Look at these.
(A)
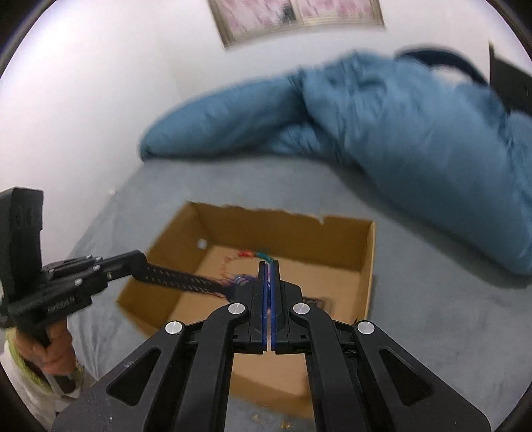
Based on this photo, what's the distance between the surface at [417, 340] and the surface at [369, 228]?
186mm
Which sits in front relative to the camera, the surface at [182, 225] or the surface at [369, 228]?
the surface at [369, 228]
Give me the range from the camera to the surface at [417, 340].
195mm
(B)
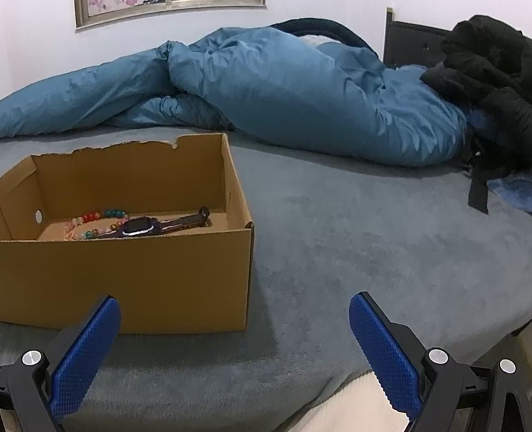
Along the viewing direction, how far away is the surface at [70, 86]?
634mm
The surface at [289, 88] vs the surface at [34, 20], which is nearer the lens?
the surface at [289, 88]
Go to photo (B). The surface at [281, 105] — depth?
524mm
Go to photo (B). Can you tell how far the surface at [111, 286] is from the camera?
181mm
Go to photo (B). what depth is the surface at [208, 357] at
211mm
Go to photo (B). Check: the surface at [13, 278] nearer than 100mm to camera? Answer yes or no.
no
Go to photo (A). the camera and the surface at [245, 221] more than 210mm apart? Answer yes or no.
yes
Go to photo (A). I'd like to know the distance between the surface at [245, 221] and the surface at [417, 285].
295mm
